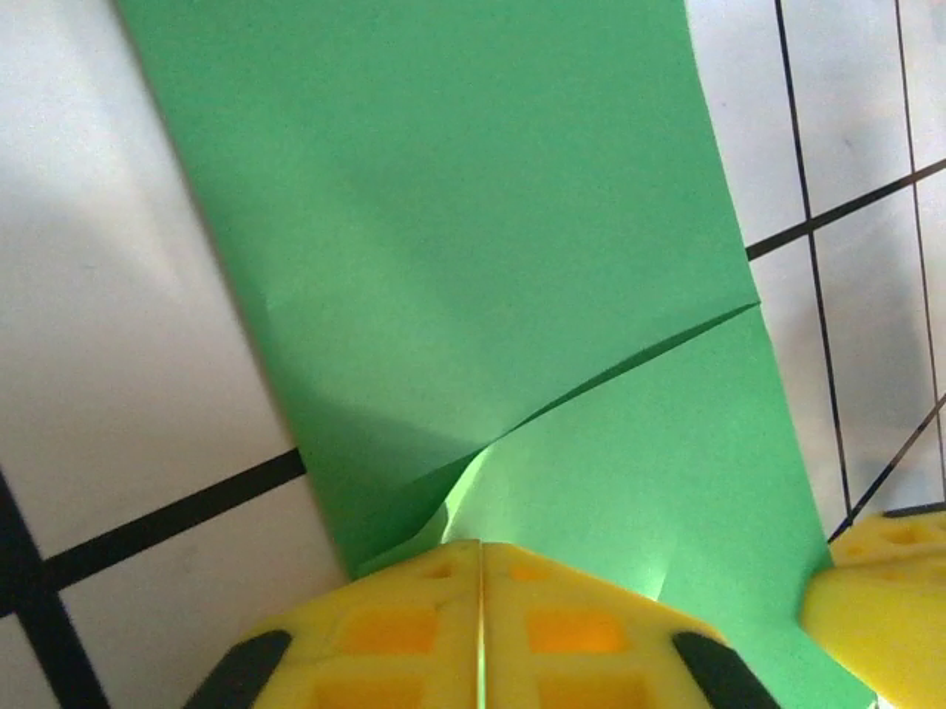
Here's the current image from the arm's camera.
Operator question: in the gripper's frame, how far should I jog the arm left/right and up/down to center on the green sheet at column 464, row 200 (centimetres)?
left by 0.3 centimetres, up by 5.3 centimetres
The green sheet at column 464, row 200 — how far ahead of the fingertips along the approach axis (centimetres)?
3.0 centimetres
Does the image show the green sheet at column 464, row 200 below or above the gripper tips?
above
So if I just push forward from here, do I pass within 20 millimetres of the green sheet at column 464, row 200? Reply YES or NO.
NO
